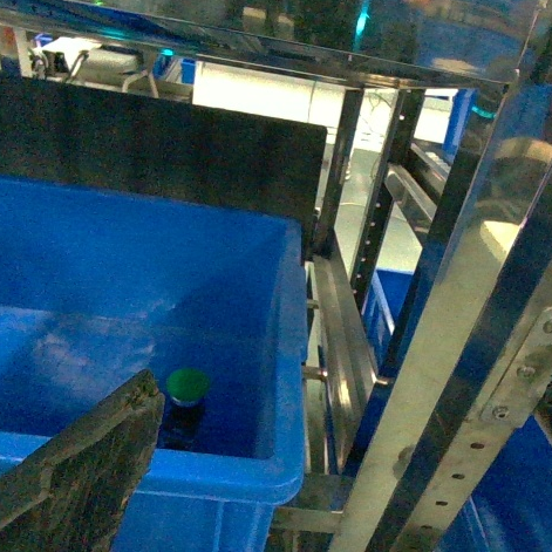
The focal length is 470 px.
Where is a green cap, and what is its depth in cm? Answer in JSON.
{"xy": [188, 384], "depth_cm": 41.1}
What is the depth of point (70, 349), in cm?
53.4
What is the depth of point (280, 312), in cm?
37.2
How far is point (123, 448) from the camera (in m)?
0.082
